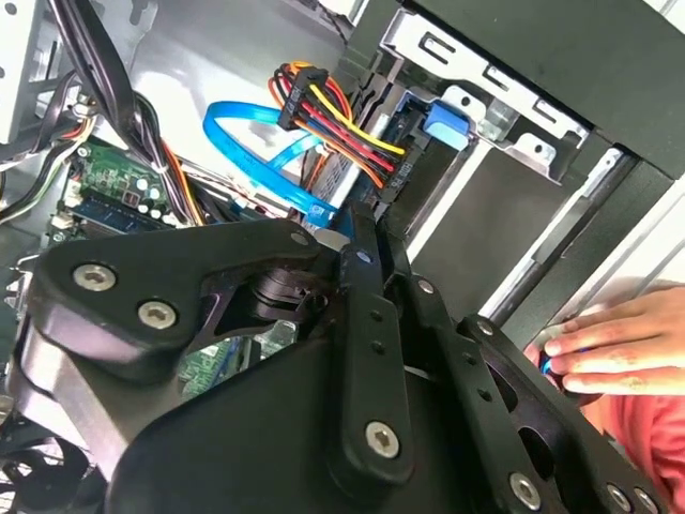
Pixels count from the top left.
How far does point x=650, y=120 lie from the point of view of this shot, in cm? 14.6 cm from the camera.
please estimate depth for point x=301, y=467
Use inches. Estimated at 2.4 in.
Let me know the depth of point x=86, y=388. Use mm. Roughly 64 mm.
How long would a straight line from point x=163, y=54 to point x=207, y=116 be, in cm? ~15.3 cm
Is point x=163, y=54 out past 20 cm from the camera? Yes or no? yes
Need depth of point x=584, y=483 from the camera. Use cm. It's about 7.9 cm away.
